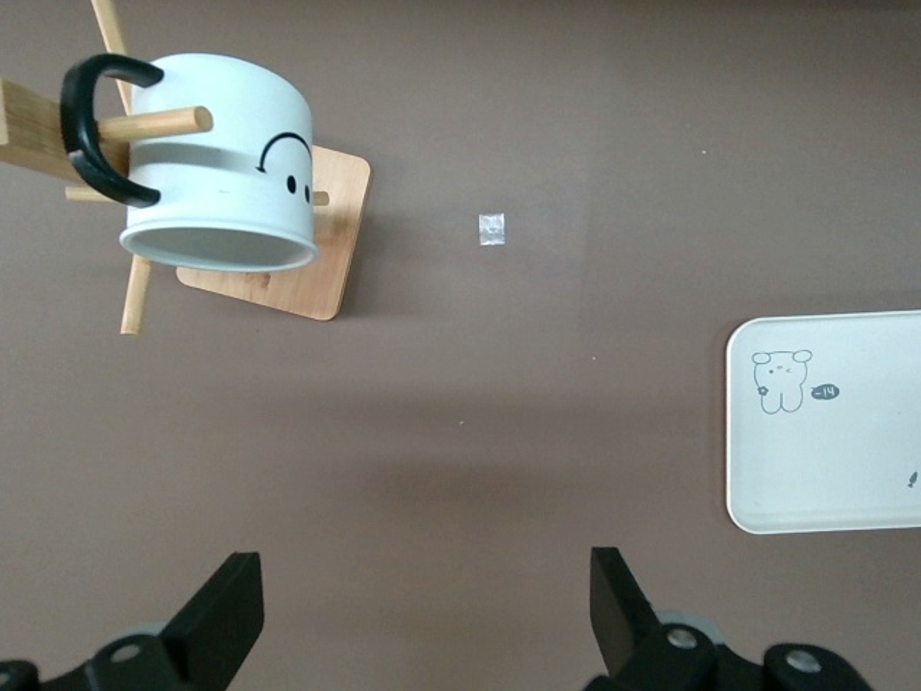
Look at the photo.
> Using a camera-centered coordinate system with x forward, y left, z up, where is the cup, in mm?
(252, 112, 69)
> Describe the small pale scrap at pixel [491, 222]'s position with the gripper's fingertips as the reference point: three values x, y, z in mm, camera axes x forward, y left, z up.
(377, -36, 188)
